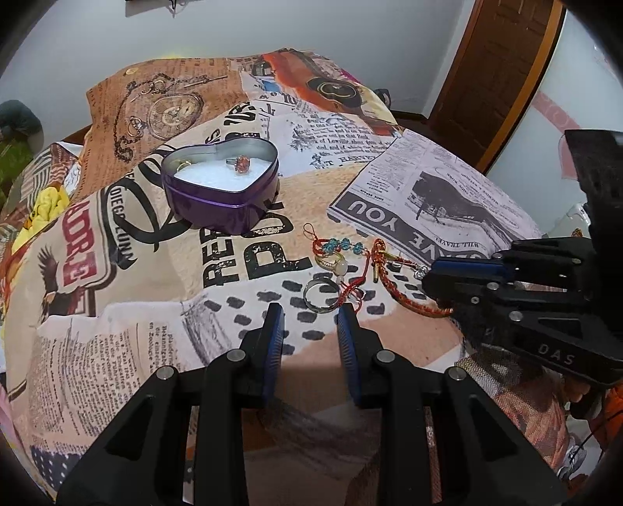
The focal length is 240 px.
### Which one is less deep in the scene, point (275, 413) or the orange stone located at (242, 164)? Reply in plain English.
Comparing how far point (275, 413) and the orange stone located at (242, 164) are from the camera, the nearer is point (275, 413).

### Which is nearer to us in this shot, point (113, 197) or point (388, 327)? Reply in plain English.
Of point (113, 197) and point (388, 327), the shallower in depth is point (388, 327).

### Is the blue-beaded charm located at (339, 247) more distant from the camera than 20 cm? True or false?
False

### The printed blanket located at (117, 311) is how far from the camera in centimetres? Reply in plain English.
The printed blanket located at (117, 311) lies at roughly 11.4 cm from the camera.

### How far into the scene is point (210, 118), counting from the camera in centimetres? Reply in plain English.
The distance from the camera to point (210, 118) is 36.9 cm.

